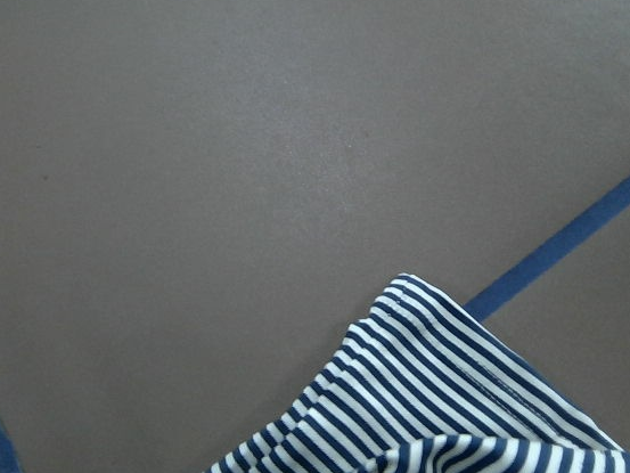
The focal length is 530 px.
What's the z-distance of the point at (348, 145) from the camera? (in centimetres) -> 26
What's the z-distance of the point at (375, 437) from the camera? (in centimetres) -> 20
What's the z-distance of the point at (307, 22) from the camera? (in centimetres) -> 30
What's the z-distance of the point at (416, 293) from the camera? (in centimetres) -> 23
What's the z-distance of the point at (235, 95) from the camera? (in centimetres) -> 28
